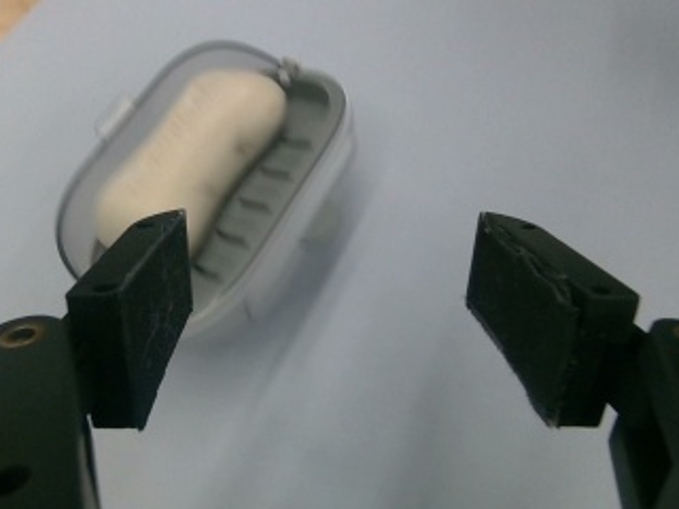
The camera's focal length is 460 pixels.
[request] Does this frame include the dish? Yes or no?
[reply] yes
